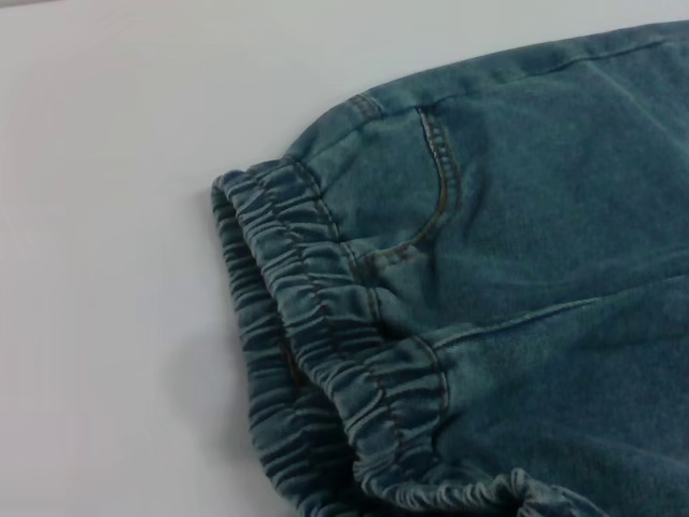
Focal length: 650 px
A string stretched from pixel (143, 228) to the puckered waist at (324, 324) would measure 9.8 cm.
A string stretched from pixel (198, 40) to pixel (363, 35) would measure 9.2 cm.
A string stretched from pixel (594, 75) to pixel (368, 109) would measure 13.6 cm.
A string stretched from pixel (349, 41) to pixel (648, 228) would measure 18.6 cm.
